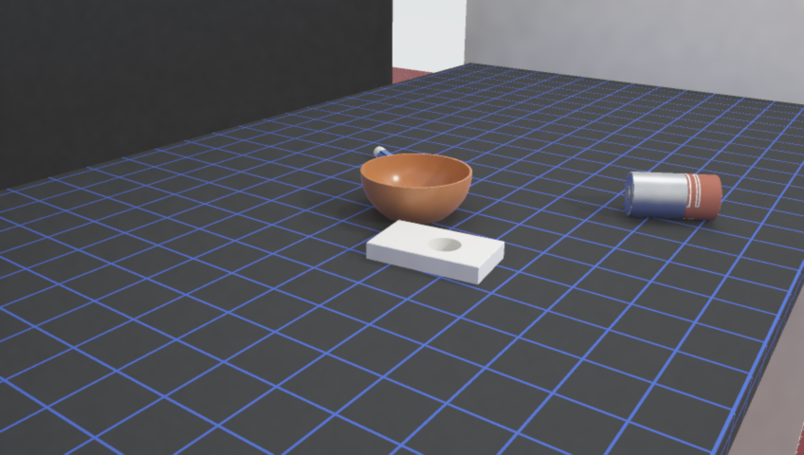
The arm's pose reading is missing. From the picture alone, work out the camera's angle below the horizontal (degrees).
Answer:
22 degrees
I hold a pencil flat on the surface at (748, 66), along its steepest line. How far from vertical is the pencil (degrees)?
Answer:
0 degrees
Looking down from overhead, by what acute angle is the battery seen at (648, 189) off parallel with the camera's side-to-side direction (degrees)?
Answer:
6 degrees
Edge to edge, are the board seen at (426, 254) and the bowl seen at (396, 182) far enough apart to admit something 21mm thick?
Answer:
nope
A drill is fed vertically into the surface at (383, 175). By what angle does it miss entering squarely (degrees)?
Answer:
70 degrees
